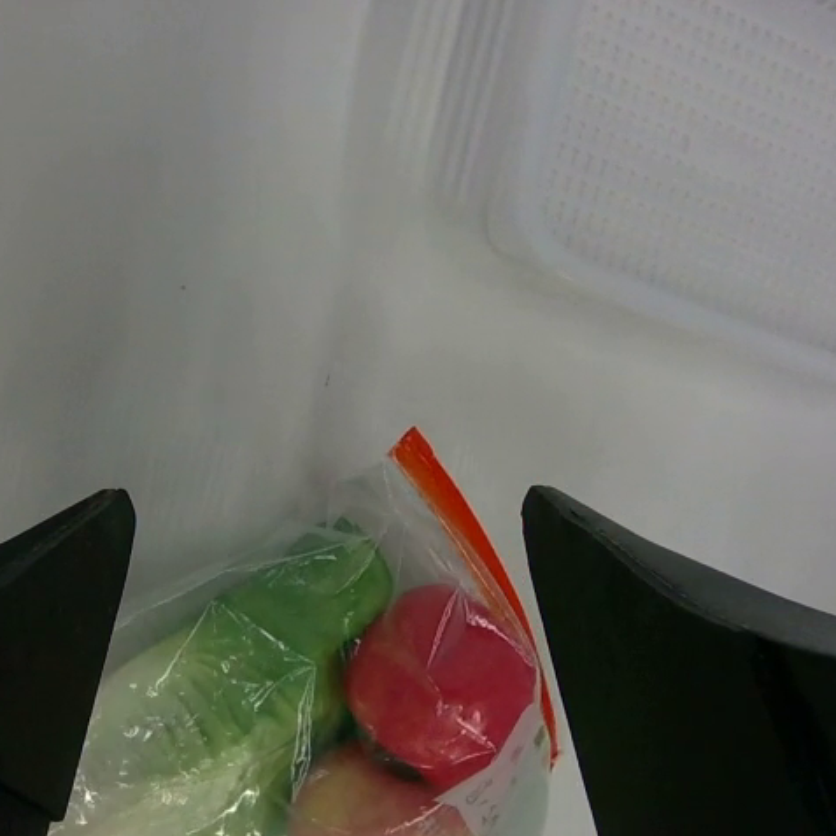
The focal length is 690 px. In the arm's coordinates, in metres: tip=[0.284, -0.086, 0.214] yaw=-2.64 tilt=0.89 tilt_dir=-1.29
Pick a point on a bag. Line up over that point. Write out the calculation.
Bag: at (340, 684)
Where the gripper would land: (228, 453)
Error right in the picture: about 0.037 m
Error up in the picture: about -0.091 m
Picture right, in the arm's axes = (cos(yaw), sin(yaw)) = (cos(-2.64), sin(-2.64)) = (-0.877, -0.481)
Picture up, in the arm's axes = (-sin(yaw), cos(yaw)) = (0.481, -0.877)
Move = error right * picture right + error up * picture up = 0.037 * (-0.877, -0.481) + (-0.091) * (0.481, -0.877) = (-0.076, 0.062) m
Target = tip + move = (0.284, -0.086) + (-0.076, 0.062) = (0.208, -0.024) m
Length of the move = sqrt((-0.076)^2 + 0.062^2) = 0.098 m
Lined up before moving (within 0.02 m)? 0.098 >= 0.02, so no
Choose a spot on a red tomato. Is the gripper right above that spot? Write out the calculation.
Red tomato: at (439, 680)
Where the gripper would land: (228, 453)
Error right in the picture: about 0.066 m
Error up in the picture: about -0.081 m
Picture right, in the arm's axes = (cos(yaw), sin(yaw)) = (cos(-2.64), sin(-2.64)) = (-0.877, -0.481)
Picture up, in the arm's axes = (-sin(yaw), cos(yaw)) = (0.481, -0.877)
Move = error right * picture right + error up * picture up = 0.066 * (-0.877, -0.481) + (-0.081) * (0.481, -0.877) = (-0.097, 0.039) m
Target = tip + move = (0.284, -0.086) + (-0.097, 0.039) = (0.187, -0.047) m
Length of the move = sqrt((-0.097)^2 + 0.039^2) = 0.105 m
Lined up (within 0.02 m)? 0.105 >= 0.02, so no
